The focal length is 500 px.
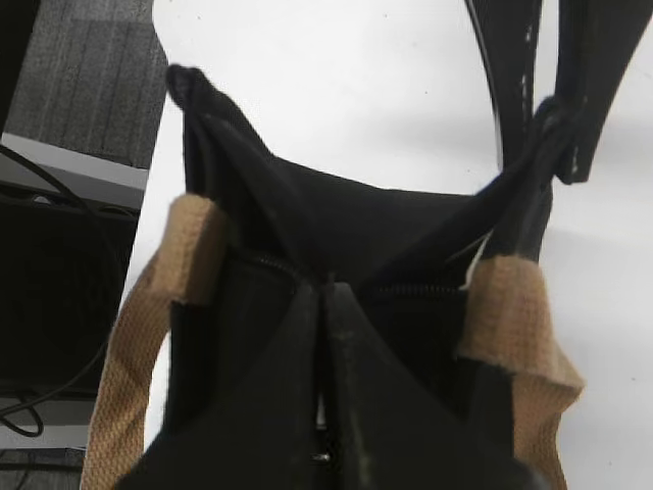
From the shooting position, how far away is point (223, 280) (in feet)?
0.475

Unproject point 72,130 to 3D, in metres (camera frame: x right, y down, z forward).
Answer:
(-0.623, -0.233, 1.229)

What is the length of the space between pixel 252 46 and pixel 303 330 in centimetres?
31.6

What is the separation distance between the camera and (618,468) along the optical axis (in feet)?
0.905

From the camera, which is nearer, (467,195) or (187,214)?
(187,214)

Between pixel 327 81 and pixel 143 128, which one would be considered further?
pixel 143 128

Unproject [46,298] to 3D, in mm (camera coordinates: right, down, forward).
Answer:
(-345, 89, 616)

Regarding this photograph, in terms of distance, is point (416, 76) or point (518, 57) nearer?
point (518, 57)

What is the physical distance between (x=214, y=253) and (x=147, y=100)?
1.188m

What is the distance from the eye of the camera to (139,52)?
4.092ft

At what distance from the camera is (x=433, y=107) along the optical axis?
339 mm

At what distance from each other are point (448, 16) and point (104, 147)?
1.054 metres

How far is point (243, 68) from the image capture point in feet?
1.198

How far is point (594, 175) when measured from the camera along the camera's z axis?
1.028 ft

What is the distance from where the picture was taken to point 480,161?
326mm

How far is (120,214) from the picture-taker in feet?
2.623

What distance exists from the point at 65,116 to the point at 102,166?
0.527 metres

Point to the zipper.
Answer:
(413, 291)
